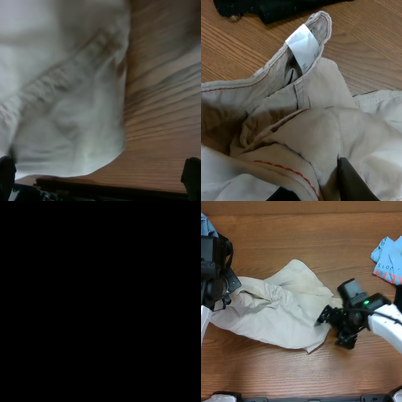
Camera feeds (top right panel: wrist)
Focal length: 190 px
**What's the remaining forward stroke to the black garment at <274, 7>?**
Still 27.1 cm.

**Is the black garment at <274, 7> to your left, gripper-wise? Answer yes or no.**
Yes.

